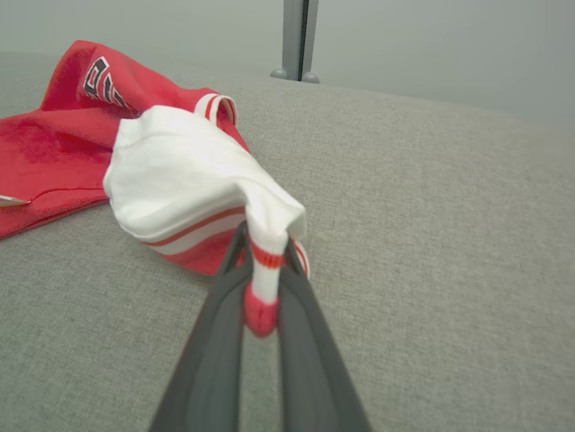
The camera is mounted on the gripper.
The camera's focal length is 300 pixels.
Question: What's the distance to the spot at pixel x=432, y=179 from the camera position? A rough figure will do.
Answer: Depth: 24 cm.

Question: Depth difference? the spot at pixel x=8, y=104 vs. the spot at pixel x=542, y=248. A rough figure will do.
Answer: 9 cm farther.

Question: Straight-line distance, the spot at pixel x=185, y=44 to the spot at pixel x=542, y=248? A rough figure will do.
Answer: About 72 cm.

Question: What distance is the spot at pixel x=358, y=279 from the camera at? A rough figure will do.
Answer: About 18 cm from the camera.

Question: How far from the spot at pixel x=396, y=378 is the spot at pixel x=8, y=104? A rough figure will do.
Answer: That's roughly 45 cm.

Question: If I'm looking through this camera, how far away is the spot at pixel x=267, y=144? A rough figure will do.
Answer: I'd estimate 26 cm.

